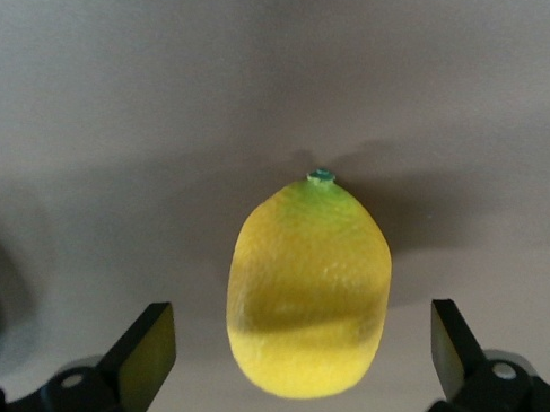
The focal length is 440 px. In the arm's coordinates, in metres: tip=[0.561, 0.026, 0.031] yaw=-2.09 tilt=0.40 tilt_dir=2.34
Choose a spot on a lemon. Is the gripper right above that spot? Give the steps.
Lemon: at (311, 269)
Going straight down, the gripper lands at: (303, 306)
Gap right in the image ≈ 0.005 m
Gap up in the image ≈ 0.027 m
Image right, in the arm's axes = (cos(yaw), sin(yaw)) = (cos(-2.09), sin(-2.09)) = (-0.496, -0.868)
Image up, in the arm's axes = (-sin(yaw), cos(yaw)) = (0.868, -0.496)
Move = gap right × image right + gap up × image up = 0.005 × (-0.496, -0.868) + 0.027 × (0.868, -0.496) = (0.021, -0.018) m
Goal = tip + move = (0.561, 0.026) + (0.021, -0.018) = (0.582, 0.008) m
Distance to move = √(0.021² + (-0.018)²) = 0.028 m
Lined up (within 0.02 m)? 0.028 ≥ 0.02, so no
